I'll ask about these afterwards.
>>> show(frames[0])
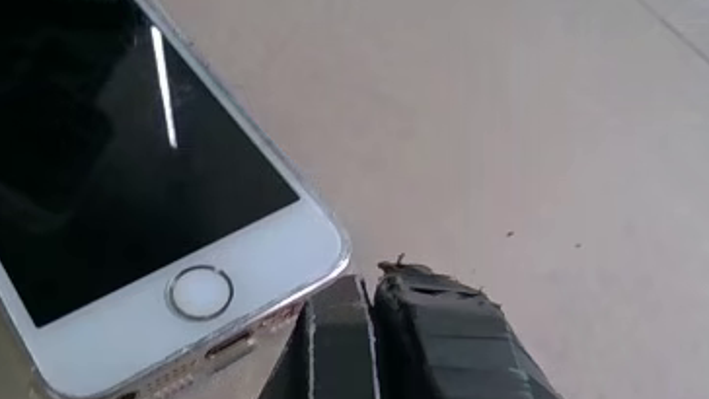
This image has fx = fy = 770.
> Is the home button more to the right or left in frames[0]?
Left
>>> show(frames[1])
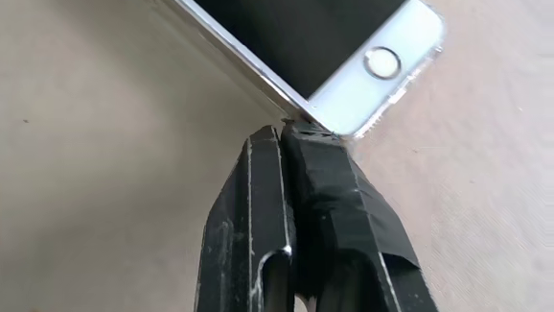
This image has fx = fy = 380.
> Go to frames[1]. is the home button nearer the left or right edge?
Right
